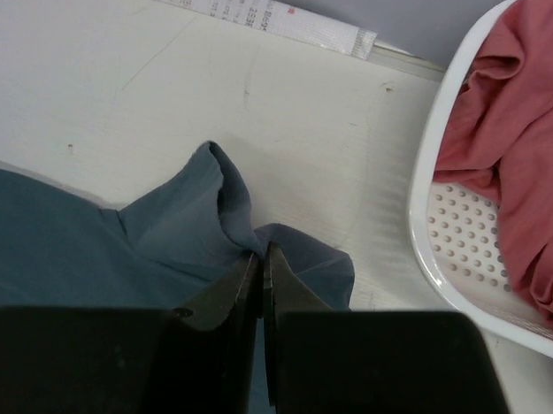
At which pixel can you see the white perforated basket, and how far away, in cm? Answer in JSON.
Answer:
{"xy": [456, 233], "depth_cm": 29.5}

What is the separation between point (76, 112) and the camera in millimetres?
333

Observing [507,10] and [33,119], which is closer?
[507,10]

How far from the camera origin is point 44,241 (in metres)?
0.319

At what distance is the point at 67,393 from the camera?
0.097ft

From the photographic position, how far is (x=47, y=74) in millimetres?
341

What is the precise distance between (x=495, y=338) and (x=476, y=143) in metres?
0.165

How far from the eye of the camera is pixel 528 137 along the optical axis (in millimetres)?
250

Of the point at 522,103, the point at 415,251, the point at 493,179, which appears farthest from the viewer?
the point at 493,179

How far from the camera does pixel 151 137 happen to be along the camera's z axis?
1.069 ft

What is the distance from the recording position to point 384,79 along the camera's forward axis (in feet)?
1.067

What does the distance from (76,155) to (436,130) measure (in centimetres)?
31.0

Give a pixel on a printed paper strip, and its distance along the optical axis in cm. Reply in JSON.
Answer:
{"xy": [279, 17], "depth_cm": 34.9}

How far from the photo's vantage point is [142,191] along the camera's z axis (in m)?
0.318

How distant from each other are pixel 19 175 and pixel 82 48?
0.139 metres

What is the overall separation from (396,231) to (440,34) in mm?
185

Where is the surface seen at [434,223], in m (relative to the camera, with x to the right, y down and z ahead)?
(0.137, 0.014, 0.297)

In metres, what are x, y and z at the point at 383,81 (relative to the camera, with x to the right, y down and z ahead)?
(0.101, -0.117, 0.325)
